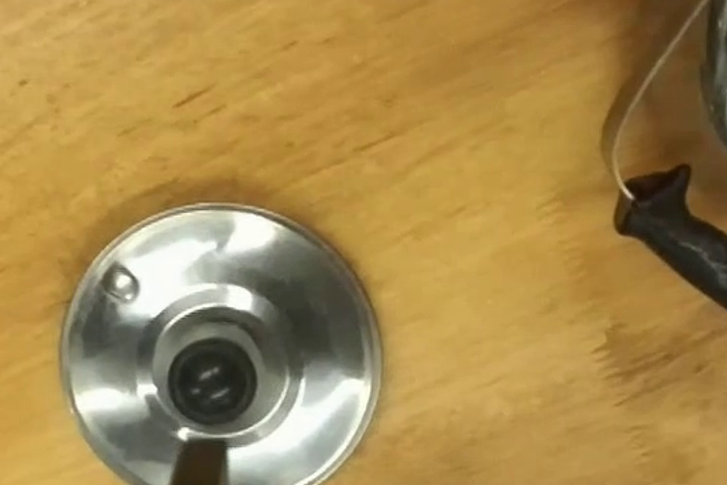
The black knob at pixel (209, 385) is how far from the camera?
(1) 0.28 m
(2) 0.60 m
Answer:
1
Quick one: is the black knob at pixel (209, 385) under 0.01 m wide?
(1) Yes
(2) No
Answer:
2
